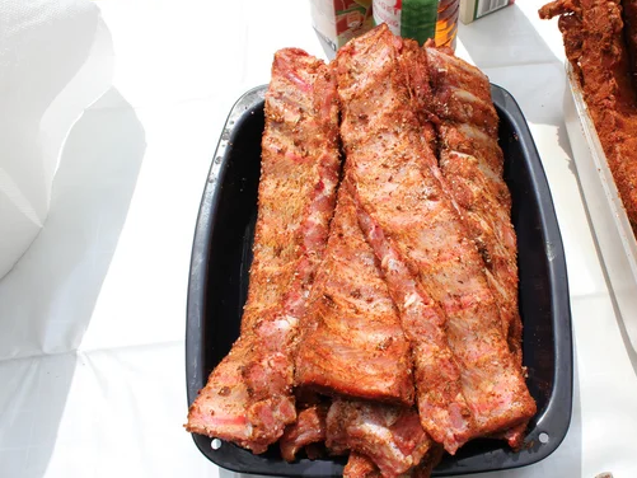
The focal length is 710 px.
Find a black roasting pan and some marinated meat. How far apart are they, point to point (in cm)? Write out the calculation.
Black roasting pan: at (235, 261), depth ≈ 62.8 cm
Marinated meat: at (425, 251), depth ≈ 53.3 cm
Gap in the image plane ≈ 16.2 cm
Depth gap = 62.8 − 53.3 = 9.5 cm
Straight-line distance = √(gap in the image plane² + depth gap²) = √(16.2² + 9.5²) = 18.8 cm
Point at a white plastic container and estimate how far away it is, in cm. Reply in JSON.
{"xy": [621, 247], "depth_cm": 61.0}
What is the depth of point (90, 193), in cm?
73.0
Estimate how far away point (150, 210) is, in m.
0.716
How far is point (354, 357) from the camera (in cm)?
49.0
